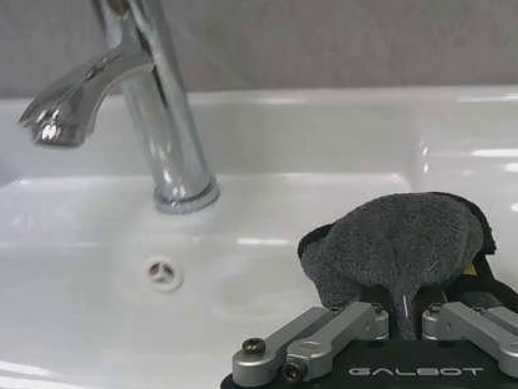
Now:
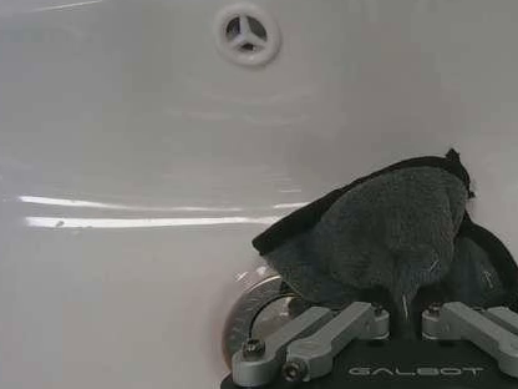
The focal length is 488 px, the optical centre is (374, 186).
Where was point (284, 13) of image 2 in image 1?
[188, 262]
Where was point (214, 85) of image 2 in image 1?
[140, 298]
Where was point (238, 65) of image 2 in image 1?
[157, 288]
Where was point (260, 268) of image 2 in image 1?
out of view
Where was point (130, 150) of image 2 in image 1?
[76, 332]
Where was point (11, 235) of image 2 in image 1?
out of view
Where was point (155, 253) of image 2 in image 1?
out of view
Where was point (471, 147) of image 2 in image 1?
hidden
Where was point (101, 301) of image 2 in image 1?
out of view
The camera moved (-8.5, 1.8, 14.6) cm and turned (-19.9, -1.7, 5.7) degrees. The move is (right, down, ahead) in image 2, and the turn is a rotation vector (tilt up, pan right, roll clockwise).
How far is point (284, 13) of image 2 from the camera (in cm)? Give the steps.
Same point in image 1: (188, 262)
Lens distortion: small
Corrected for the turn = (188, 262) rotated by (19.9, 1.7, -5.7) degrees = (204, 109)
Disparity in y = 109 − 13 = 96 px
Pixels from centre = 109 − 186 = -77 px
Depth = (focal length × move down − pixels from centre × move ahead) ÷ disparity = (488 × 1.8 − (-77) × 14.6) ÷ 96 = (878.4 − (-1124.2)) ÷ 96 = 2002.6 ÷ 96 = 20.9 cm
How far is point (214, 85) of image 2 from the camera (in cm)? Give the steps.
Same point in image 1: (140, 298)
Lens distortion: small
Corrected for the turn = (140, 298) rotated by (19.9, 1.7, -5.7) degrees = (167, 147)
Disparity in y = 147 − 85 = 62 px
Pixels from centre = 147 − 186 = -39 px
Depth = (focal length × move down − pixels from centre × move ahead) ÷ disparity = (488 × 1.8 − (-39) × 14.6) ÷ 62 = (878.4 − (-569.4)) ÷ 62 = 1447.8 ÷ 62 = 23.4 cm
